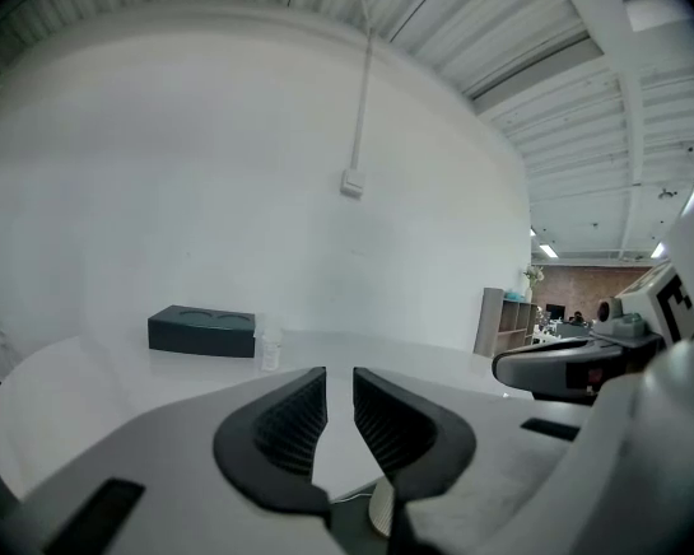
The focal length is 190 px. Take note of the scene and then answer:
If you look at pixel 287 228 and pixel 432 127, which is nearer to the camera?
pixel 287 228

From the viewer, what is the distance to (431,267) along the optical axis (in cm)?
88.9

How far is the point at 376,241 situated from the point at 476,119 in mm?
1483

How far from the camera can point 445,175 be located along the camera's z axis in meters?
0.912

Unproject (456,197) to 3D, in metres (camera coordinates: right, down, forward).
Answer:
(0.616, -0.447, 0.952)

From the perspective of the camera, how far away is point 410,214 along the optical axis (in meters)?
0.826

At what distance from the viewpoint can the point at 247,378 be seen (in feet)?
1.064

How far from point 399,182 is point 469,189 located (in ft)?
1.870

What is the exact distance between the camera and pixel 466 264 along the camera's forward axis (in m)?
1.004

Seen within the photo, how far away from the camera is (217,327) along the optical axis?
0.366 m

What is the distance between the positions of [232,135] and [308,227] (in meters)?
0.440

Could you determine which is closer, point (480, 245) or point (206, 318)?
point (206, 318)

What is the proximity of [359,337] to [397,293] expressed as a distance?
0.844 ft

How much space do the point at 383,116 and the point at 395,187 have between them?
0.377m

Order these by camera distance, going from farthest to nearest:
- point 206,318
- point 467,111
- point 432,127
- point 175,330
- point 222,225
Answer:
point 467,111 > point 432,127 > point 222,225 > point 206,318 > point 175,330

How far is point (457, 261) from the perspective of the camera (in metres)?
0.970

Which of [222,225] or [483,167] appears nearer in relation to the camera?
[222,225]

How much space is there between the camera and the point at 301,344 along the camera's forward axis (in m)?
0.545

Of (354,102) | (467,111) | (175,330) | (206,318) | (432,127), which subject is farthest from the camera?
(467,111)

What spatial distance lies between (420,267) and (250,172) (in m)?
0.799

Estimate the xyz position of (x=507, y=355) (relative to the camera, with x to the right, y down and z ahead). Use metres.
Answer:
(0.134, 0.066, 0.128)

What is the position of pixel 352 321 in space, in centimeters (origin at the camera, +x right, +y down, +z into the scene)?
(2.0, 17.3, 74.3)

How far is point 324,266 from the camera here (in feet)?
2.253
